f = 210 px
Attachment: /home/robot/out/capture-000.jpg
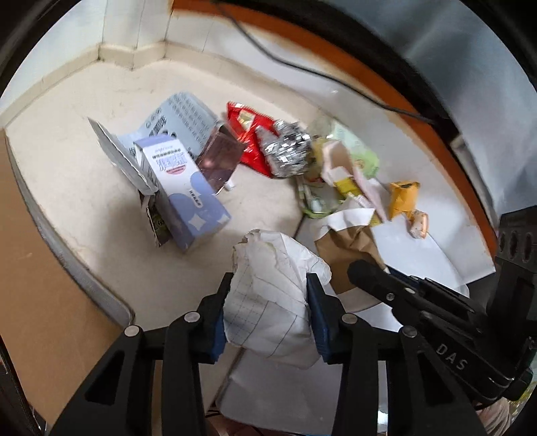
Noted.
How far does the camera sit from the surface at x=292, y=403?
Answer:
The depth is 0.134 meters.
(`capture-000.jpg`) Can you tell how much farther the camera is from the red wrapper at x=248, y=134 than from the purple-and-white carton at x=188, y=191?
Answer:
Something like 0.081 meters.
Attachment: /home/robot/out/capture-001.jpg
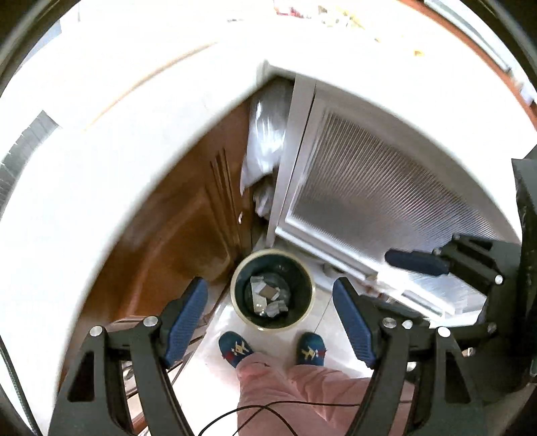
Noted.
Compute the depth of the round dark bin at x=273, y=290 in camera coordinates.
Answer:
Roughly 0.705 meters.
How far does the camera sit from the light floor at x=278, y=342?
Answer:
Close to 0.700 meters.
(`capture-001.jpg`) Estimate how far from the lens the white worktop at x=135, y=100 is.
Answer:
The camera is 0.086 meters from the white worktop at x=135, y=100.
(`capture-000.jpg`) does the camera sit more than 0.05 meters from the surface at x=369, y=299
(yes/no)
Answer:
Yes.
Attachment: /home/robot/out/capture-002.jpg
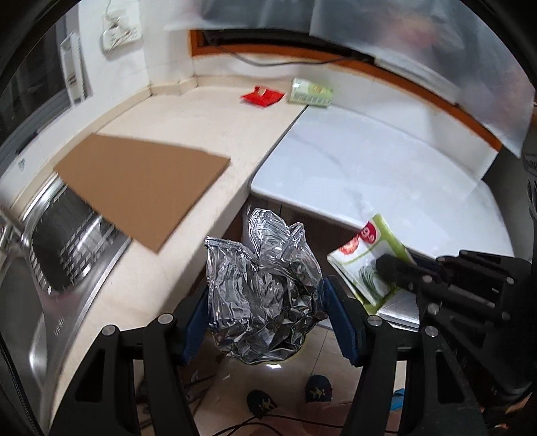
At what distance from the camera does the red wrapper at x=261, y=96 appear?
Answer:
I'd say 0.428 meters.
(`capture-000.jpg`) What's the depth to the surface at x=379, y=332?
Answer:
Depth: 0.066 meters.
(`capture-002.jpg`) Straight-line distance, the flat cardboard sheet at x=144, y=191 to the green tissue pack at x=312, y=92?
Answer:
Best guess: 0.414 meters.
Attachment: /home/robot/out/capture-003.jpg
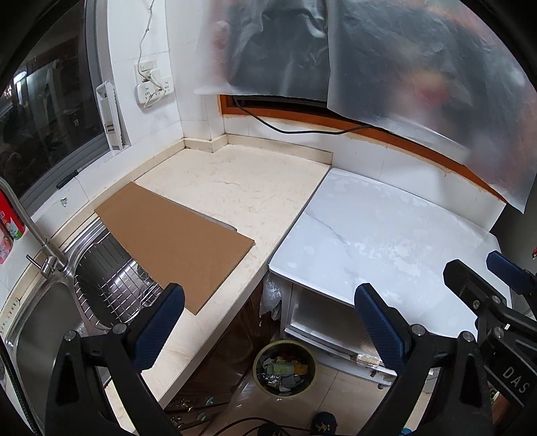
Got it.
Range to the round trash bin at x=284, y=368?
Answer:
0.693 meters.
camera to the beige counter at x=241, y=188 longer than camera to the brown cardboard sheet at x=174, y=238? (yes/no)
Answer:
Yes.
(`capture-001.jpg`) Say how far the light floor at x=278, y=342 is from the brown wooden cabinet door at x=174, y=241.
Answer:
About 0.668 meters, straight-line.
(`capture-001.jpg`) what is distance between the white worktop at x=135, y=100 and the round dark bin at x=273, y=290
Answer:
My estimate is 0.694 meters.
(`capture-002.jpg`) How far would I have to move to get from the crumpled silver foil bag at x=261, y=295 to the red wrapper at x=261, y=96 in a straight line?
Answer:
Around 0.481 meters.
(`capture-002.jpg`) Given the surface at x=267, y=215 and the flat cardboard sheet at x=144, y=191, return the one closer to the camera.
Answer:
The surface at x=267, y=215, it seems.
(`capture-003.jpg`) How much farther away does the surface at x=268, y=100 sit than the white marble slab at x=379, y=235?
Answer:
0.159 meters, approximately.
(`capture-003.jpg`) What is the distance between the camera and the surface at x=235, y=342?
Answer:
I'd say 0.441 meters.
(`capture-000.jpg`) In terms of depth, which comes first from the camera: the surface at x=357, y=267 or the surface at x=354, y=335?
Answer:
I'd say the surface at x=354, y=335.
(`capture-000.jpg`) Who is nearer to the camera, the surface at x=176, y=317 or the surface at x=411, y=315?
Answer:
Closer: the surface at x=411, y=315
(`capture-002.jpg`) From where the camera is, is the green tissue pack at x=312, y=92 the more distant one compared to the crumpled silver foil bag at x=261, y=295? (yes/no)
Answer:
Yes.
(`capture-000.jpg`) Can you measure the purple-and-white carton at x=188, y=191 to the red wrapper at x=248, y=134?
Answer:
Estimated: 0.119 meters.
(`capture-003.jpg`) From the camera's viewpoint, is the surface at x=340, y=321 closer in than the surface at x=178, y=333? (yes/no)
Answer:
No.
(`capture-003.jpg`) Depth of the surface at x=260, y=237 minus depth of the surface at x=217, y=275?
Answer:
0.066 meters behind.
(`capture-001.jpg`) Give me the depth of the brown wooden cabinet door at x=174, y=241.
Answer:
Approximately 0.203 meters.
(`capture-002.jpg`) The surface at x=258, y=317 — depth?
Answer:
It's roughly 0.087 meters from the lens.
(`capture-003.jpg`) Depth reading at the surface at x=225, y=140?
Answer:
Its depth is about 0.707 meters.
